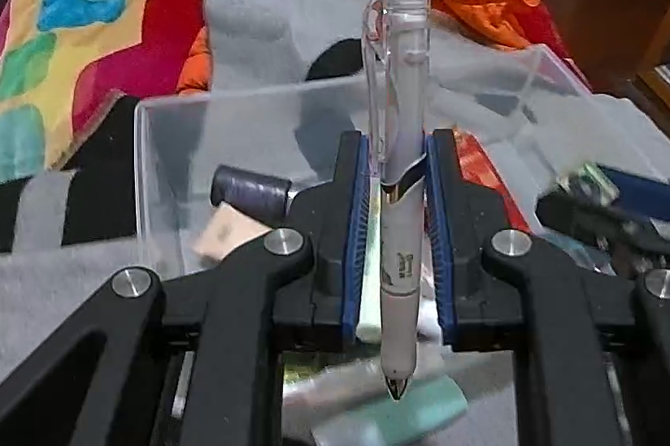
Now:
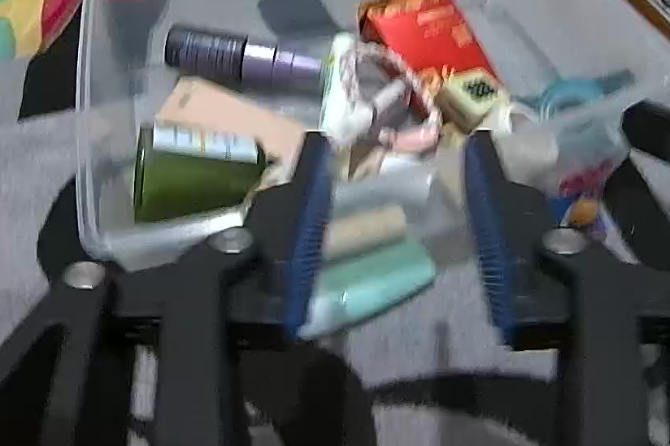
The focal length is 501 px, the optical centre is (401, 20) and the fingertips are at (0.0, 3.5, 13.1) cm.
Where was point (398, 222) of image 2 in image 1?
[433, 361]
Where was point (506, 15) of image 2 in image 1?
[534, 147]
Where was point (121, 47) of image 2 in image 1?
[166, 182]
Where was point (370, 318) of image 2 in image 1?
out of view
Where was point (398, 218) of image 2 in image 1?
[433, 358]
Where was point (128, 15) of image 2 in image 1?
[169, 144]
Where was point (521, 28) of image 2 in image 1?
[546, 159]
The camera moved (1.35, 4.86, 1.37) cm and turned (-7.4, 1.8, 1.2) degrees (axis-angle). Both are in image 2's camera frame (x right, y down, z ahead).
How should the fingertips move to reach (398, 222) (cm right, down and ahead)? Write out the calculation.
Match in image 1: (433, 361)
Lens distortion: too large to triangulate
Estimated depth ≈ 18.3 cm
Right of the camera ≈ -0.1 cm
Down from the camera ≈ 7.8 cm
From the fingertips = (right, down, depth) − fingertips = (-0.1, 7.8, 18.3) − (0.0, 3.5, 13.1) = (-0.1, 4.3, 5.2) cm
Would the fingertips close on that exact spot? no
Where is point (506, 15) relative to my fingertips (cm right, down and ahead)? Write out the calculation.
Match in image 1: (534, 147)
Lens distortion: too large to triangulate
Estimated depth ≈ 33.8 cm
Right of the camera = (x − centre x) × depth / focal length = (506 − 401) × 33.8 / 501 = 7.1 cm
Down from the camera = (y − centre y) × depth / focal length = (15 − 20) × 33.8 / 501 = -0.3 cm
From the fingertips = (right, down, depth) − fingertips = (7.1, -0.3, 33.8) − (0.0, 3.5, 13.1) = (7.1, -3.8, 20.7) cm
Would the fingertips close on that exact spot? no
